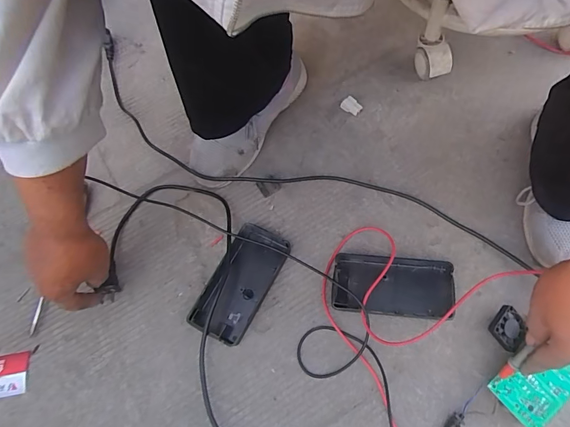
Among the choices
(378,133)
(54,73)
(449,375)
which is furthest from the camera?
(378,133)

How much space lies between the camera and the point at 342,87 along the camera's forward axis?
591 millimetres

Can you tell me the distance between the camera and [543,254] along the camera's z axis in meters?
0.428

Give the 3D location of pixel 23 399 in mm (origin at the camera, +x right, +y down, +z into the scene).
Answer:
(-315, 227, 479)

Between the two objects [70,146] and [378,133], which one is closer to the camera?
[70,146]

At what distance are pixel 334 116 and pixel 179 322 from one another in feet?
1.204

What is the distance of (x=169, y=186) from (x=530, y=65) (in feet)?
1.925

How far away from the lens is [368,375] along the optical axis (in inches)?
16.79

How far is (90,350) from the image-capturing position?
488 mm

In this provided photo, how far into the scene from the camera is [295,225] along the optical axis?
513mm

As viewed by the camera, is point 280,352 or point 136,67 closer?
point 280,352

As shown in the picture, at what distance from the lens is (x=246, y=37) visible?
17.37 inches

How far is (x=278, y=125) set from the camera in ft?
1.901

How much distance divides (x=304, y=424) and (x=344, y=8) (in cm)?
43.9

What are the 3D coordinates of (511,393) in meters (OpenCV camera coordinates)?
(0.239, 0.190, 0.369)

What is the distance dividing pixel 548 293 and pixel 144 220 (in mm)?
494

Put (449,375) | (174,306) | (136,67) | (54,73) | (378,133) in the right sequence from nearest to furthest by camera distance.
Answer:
(54,73) < (449,375) < (174,306) < (378,133) < (136,67)

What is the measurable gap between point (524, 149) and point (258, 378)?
478 mm

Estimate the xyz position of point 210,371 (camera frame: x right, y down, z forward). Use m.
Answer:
(-0.088, 0.190, 0.455)

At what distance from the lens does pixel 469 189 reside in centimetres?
49.4

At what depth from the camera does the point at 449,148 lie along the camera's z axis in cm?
52.1

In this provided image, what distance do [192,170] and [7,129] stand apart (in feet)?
0.831

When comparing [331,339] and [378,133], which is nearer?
[331,339]
